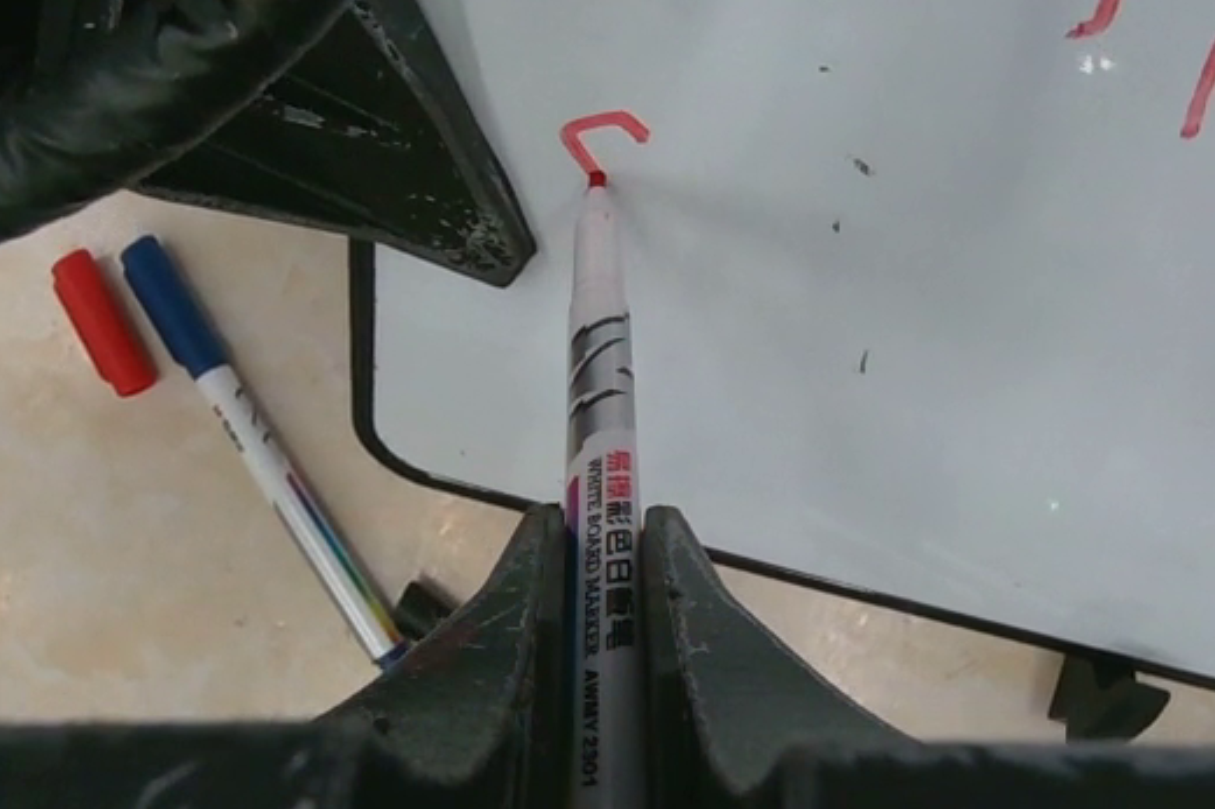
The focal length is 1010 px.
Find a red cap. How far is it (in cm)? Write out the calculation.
Pixel: (94, 311)
Edge pixels: (64, 256), (139, 393)
Span in pixels = √((139 − 64)² + (393 − 256)²) = 156 px
Real span ≈ 4.3 cm
Depth = focal length × real span / span in pixels = 1010 × 4.3 / 156 = 27.8 cm
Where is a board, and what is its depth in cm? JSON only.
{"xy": [1125, 180], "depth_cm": 16.9}
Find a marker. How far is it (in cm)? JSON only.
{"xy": [157, 285], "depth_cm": 27.9}
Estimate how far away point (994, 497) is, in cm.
22.9
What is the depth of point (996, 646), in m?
0.292
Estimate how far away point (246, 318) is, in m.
0.288
